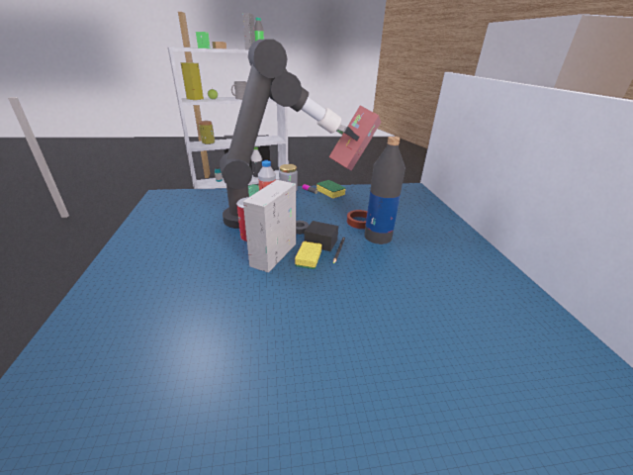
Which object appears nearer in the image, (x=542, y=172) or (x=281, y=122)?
(x=542, y=172)

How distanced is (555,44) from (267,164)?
6.238 ft

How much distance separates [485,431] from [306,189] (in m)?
0.986

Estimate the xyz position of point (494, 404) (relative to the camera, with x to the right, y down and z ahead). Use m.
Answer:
(0.305, 0.286, 0.532)

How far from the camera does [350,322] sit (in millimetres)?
680

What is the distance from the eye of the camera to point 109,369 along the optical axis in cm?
56.4

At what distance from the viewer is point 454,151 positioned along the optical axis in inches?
45.17

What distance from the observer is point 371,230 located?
0.943m

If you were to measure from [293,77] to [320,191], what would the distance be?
0.502 metres

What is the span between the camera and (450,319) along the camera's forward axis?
697 mm

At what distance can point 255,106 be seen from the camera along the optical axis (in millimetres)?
853

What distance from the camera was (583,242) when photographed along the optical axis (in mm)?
688

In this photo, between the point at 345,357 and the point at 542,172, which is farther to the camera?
the point at 542,172

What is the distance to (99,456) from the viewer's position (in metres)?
0.446

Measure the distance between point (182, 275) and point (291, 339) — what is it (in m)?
0.353

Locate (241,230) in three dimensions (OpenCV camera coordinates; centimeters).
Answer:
(-22.2, -2.2, 92.2)
